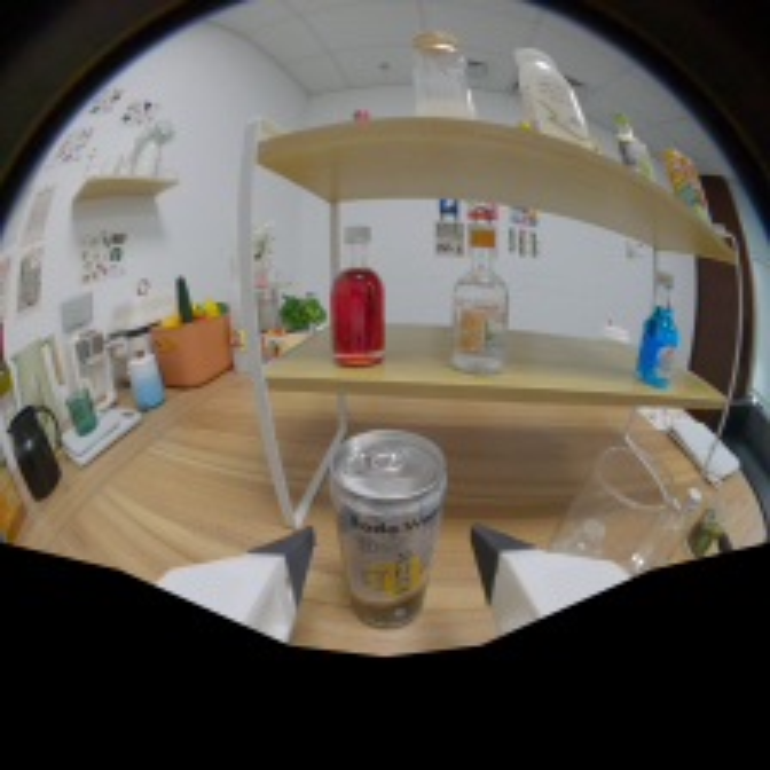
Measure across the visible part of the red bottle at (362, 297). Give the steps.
Actual span ≈ 3.5 cm
Endpoints: (331, 297), (383, 297)
Span in the image = 383 - 331 = 52 px
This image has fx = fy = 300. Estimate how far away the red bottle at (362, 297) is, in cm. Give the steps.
Distance = focal length * actual span / span in the image = 300 * 3.5 / 52 = 20.2 cm
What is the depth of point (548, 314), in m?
1.826
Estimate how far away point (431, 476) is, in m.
0.117
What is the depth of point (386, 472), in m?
0.120
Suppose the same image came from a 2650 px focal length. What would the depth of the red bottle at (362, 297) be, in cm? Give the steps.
Distance = focal length * actual span / span in the image = 2650 * 3.5 / 52 = 178.4 cm
